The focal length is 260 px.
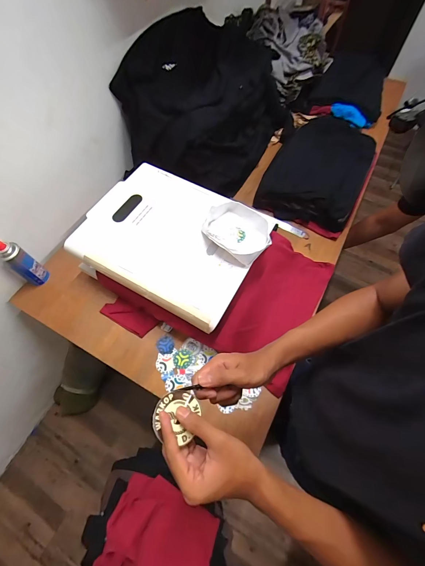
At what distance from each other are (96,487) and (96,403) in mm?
376

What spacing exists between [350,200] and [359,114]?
502mm

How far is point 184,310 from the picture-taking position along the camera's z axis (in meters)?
0.682

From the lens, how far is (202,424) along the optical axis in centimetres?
32.3

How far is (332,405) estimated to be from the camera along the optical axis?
0.402 m

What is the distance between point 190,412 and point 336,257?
82.8 centimetres

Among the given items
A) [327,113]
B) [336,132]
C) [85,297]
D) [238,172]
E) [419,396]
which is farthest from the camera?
[327,113]

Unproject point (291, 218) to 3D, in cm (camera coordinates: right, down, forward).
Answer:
(30.3, -24.8, 101.8)

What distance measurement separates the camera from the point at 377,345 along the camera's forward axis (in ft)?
1.135

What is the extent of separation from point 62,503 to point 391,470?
1584 millimetres

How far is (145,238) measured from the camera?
771 millimetres

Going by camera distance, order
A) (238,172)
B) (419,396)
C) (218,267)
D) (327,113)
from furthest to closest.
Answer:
(327,113) → (238,172) → (218,267) → (419,396)

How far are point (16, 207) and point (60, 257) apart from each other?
207mm

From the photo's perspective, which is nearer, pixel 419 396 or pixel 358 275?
pixel 419 396

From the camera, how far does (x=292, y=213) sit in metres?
1.002

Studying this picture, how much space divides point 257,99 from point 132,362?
1.100 m

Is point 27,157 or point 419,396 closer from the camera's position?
point 419,396

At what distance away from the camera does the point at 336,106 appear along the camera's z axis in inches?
51.55

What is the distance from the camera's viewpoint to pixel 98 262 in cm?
73.8

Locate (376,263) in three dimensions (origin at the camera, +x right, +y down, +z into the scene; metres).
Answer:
(1.179, -0.138, 1.898)

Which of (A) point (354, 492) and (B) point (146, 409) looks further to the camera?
(B) point (146, 409)

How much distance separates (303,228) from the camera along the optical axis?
99.9cm

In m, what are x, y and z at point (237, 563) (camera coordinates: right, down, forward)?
(0.108, 1.228, 1.155)
